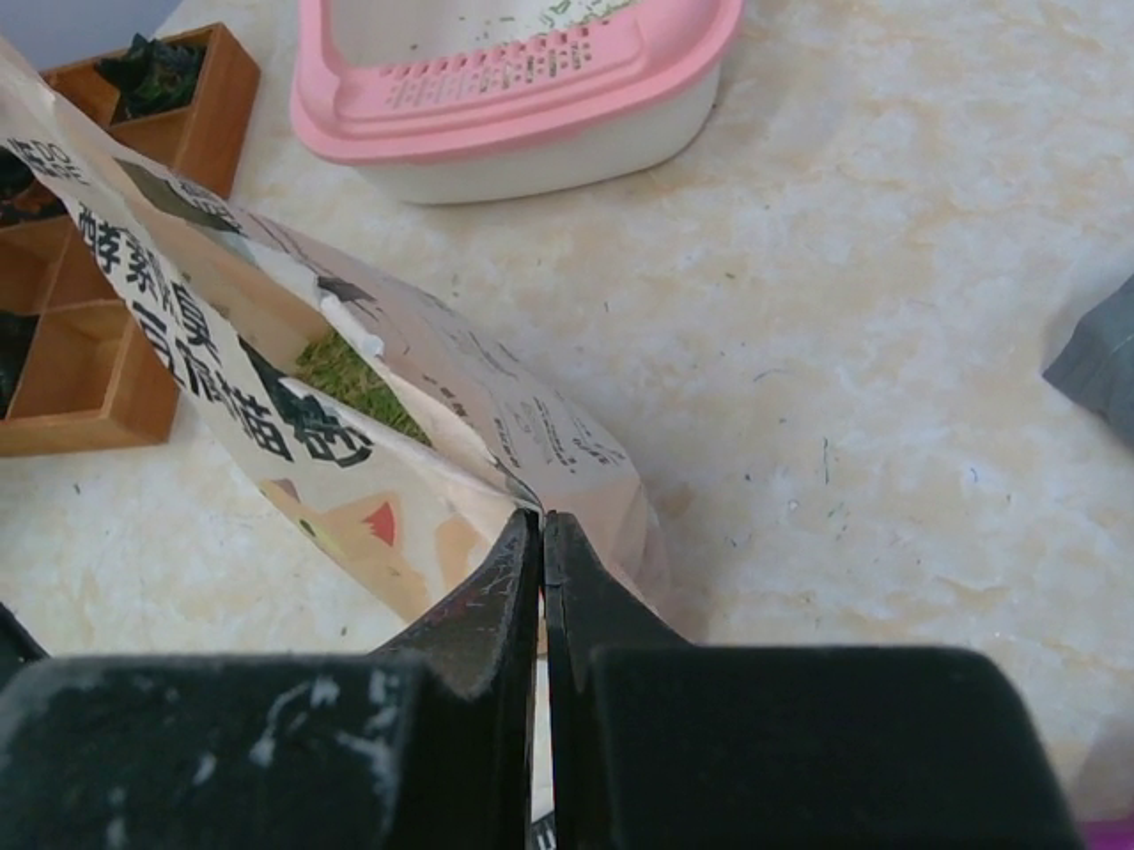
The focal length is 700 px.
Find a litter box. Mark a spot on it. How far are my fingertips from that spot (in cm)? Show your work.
Where the fingertips would meet: pixel (549, 525), depth: about 14.9 cm
Litter box: pixel (463, 101), depth: about 37.4 cm
Forward = object depth - fingertip depth = 37.4 - 14.9 = 22.5 cm
Right of the fingertips: about -5.2 cm
Down from the fingertips: about -19.8 cm
Distance = sqrt(forward^2 + right^2 + down^2) = sqrt(22.5^2 + (-5.2)^2 + (-19.8)^2) = 30.4 cm
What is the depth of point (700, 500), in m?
0.35
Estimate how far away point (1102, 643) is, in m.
0.29
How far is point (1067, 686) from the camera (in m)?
0.28
